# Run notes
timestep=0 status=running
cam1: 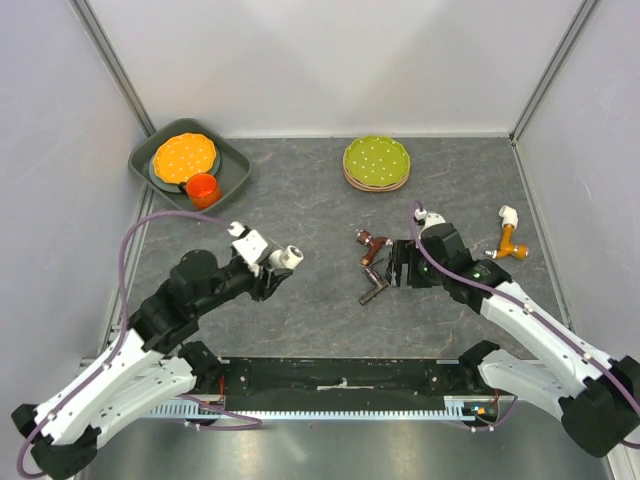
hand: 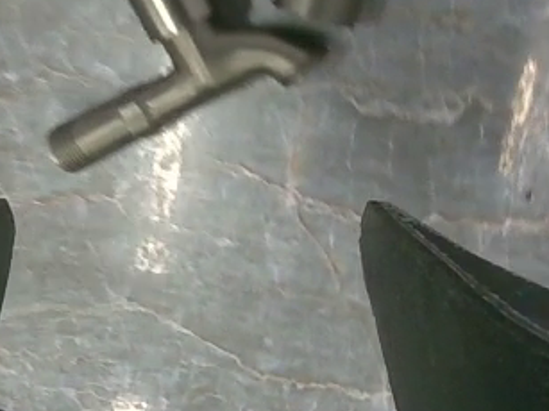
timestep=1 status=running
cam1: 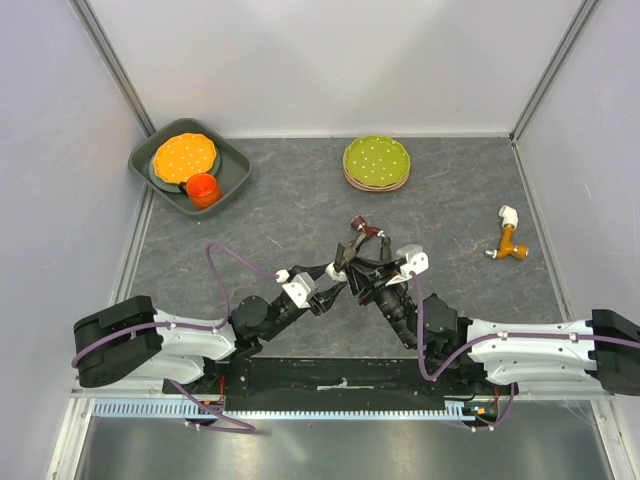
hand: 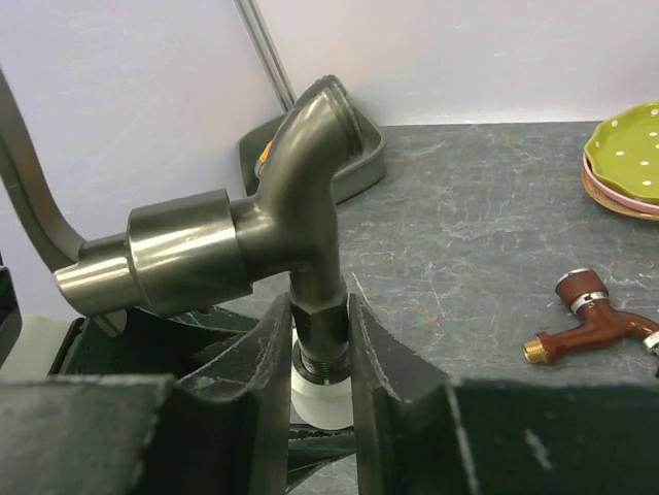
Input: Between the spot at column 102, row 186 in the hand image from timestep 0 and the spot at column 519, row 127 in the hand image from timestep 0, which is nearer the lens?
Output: The spot at column 519, row 127 in the hand image from timestep 0
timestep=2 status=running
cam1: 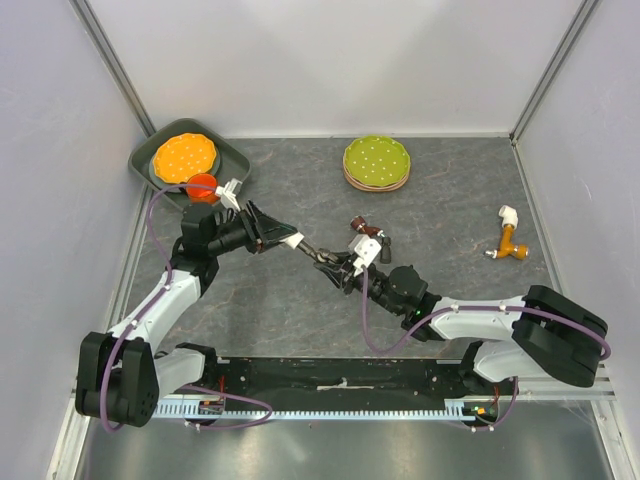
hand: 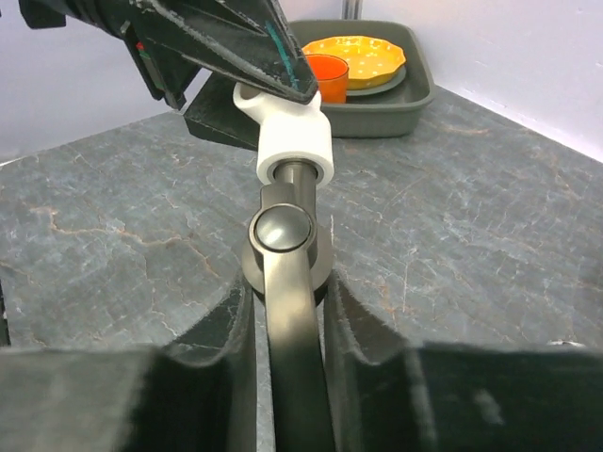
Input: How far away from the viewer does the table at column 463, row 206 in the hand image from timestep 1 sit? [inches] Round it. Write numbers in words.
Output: Twenty-one inches
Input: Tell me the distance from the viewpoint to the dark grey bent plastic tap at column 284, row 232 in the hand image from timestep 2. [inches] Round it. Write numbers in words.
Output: Five inches
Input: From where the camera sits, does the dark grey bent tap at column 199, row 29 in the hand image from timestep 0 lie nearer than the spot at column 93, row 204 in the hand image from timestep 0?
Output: Yep
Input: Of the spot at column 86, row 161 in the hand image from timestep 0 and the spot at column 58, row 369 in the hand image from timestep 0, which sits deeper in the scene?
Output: The spot at column 58, row 369 in the hand image from timestep 0
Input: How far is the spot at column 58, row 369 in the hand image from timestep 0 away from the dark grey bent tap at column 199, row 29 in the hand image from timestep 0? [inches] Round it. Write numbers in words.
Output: Seven inches
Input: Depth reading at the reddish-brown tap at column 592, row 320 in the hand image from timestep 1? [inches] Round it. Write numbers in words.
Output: Thirteen inches
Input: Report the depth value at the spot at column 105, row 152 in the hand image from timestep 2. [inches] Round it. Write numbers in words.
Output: Twenty-one inches
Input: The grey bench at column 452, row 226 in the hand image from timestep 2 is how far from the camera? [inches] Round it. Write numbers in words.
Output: Sixteen inches
